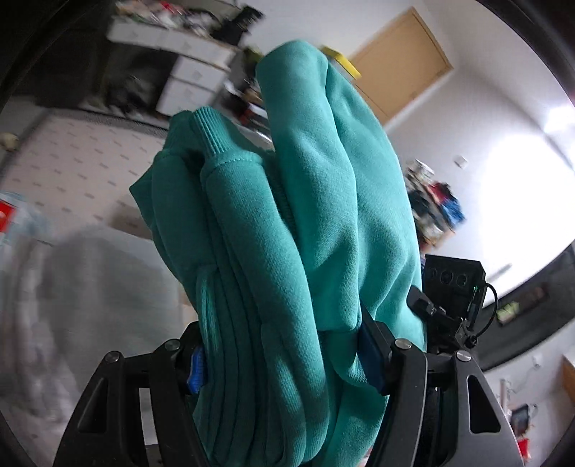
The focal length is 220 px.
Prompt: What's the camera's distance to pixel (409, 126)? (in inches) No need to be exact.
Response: It's 74 inches away.

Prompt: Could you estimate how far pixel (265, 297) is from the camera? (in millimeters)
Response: Approximately 79 millimeters.

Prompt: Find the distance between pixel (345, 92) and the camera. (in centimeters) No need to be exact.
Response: Its depth is about 13 centimeters.

